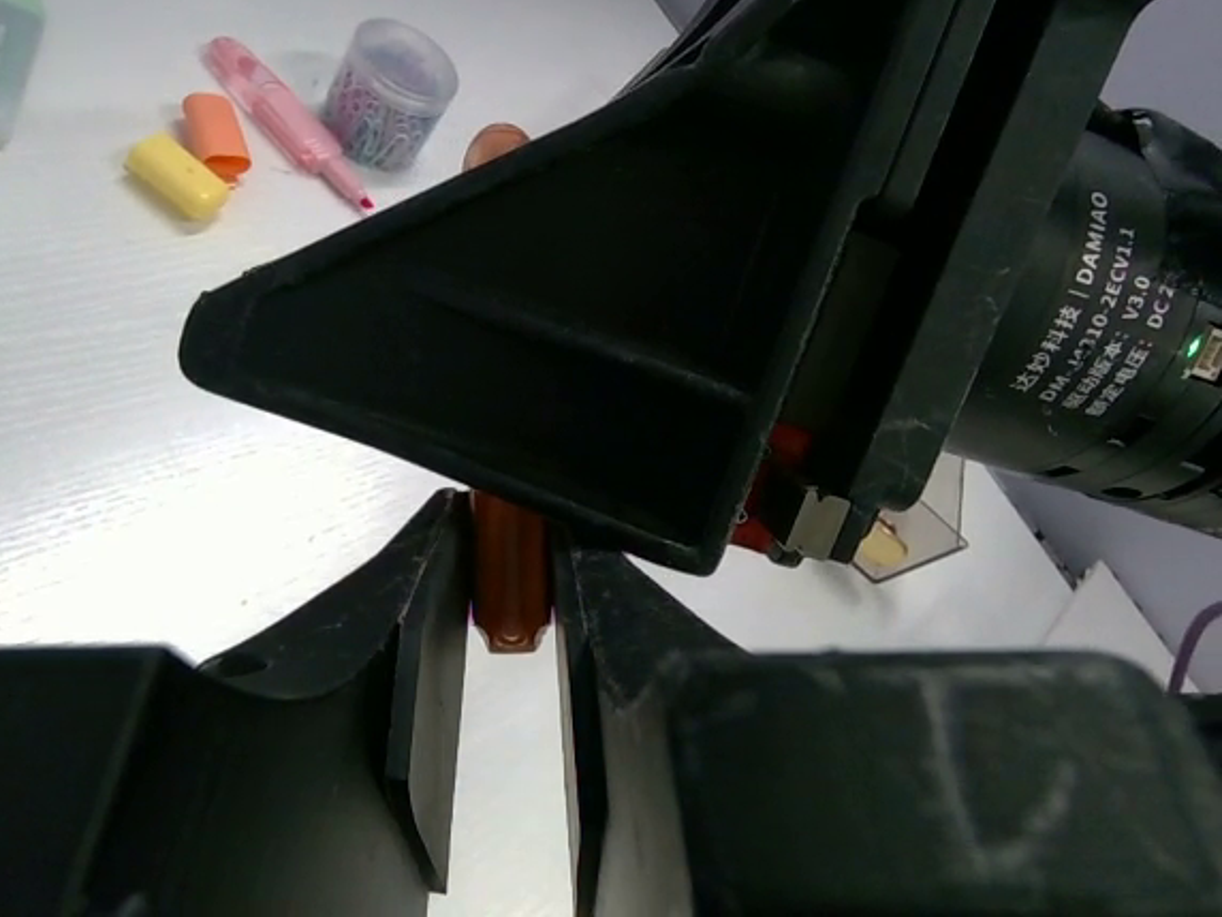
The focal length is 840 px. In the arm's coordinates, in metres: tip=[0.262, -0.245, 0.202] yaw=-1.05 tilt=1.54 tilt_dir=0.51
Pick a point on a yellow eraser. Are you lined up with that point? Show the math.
Yellow eraser: pixel (157, 159)
Going straight down, the gripper lands at: (511, 507)
Error right in the image ≈ -0.093 m
Error up in the image ≈ 0.230 m
Image right, in the arm's axes = (cos(yaw), sin(yaw)) = (cos(-1.05), sin(-1.05)) = (0.498, -0.867)
Image up, in the arm's axes = (-sin(yaw), cos(yaw)) = (0.867, 0.498)
Move = error right * image right + error up * image up = -0.093 * (0.498, -0.867) + 0.230 * (0.867, 0.498) = (0.153, 0.195) m
New position = tip + move = (0.262, -0.245) + (0.153, 0.195) = (0.415, -0.050) m
Length of the move = sqrt(0.153^2 + 0.195^2) = 0.248 m
Lined up (within 0.02 m)? 0.248 >= 0.02, so no
